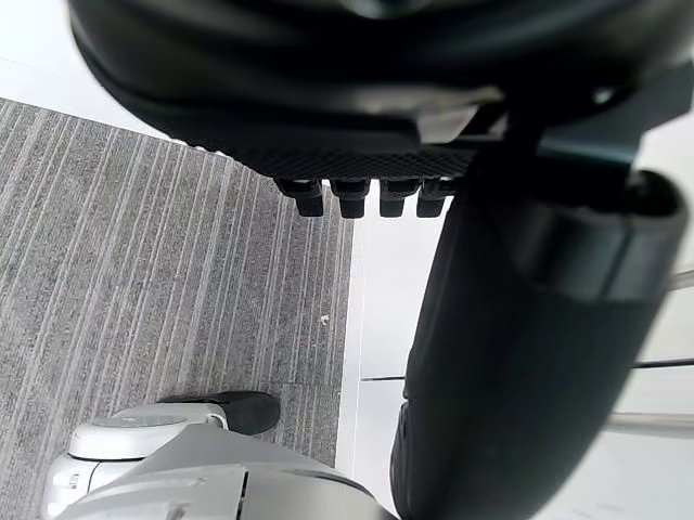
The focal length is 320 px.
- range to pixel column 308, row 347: 62.6 cm
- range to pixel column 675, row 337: 15.5 cm
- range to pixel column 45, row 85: 53.3 cm
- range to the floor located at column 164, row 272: 57.1 cm
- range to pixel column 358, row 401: 53.5 cm
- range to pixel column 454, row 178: 7.4 cm
